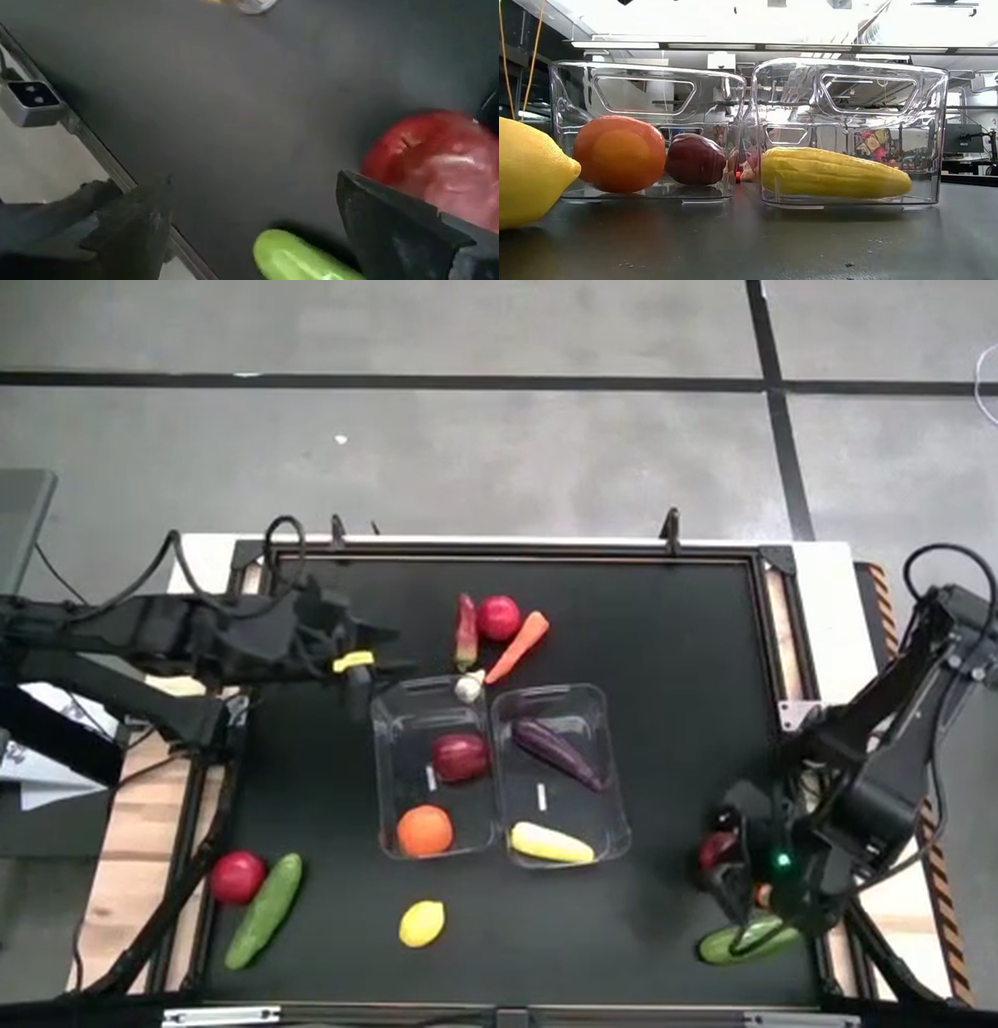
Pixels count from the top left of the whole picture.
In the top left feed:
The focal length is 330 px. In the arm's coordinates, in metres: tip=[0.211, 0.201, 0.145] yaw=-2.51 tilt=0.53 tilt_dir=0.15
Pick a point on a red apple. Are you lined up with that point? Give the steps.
Red apple: pixel (446, 169)
Spot straight below the gripper: (341, 132)
Offset right in the image: about 0.063 m
Offset up in the image: about -0.009 m
Image right, in the arm's axes = (cos(yaw), sin(yaw)) = (cos(-2.51), sin(-2.51)) = (-0.807, -0.590)
Image up, in the arm's axes = (-sin(yaw), cos(yaw)) = (0.590, -0.807)
Move = offset right * image right + offset up * image up = 0.063 * (-0.807, -0.590) + (-0.009) * (0.590, -0.807) = (-0.056, -0.030) m
Target = tip + move = (0.211, 0.201) + (-0.056, -0.030) = (0.155, 0.171) m
Length of the move = sqrt((-0.056)^2 + (-0.030)^2) = 0.064 m
Lined up (within 0.02 m)? 0.064 >= 0.02, so no
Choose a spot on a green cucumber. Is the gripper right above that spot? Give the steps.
Green cucumber: pixel (310, 269)
Spot straight below the gripper: (341, 132)
Offset right in the image: about -0.011 m
Offset up in the image: about -0.098 m
Image right, in the arm's axes = (cos(yaw), sin(yaw)) = (cos(-2.51), sin(-2.51)) = (-0.807, -0.590)
Image up, in the arm's axes = (-sin(yaw), cos(yaw)) = (0.590, -0.807)
Move = offset right * image right + offset up * image up = -0.011 * (-0.807, -0.590) + (-0.098) * (0.590, -0.807) = (-0.049, 0.086) m
Target = tip + move = (0.211, 0.201) + (-0.049, 0.086) = (0.162, 0.287) m
Length of the move = sqrt((-0.049)^2 + 0.086^2) = 0.099 m
Lined up (within 0.02 m)? 0.099 >= 0.02, so no
